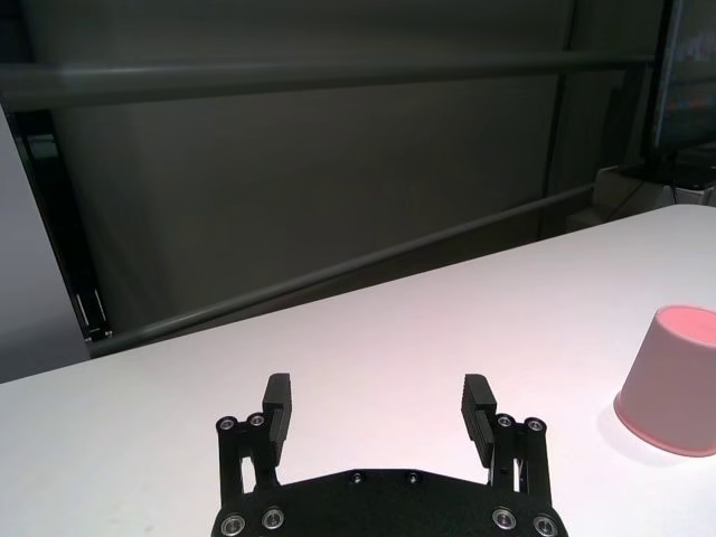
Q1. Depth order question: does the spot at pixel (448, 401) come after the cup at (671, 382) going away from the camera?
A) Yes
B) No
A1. A

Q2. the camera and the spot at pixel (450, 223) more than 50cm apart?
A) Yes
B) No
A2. A

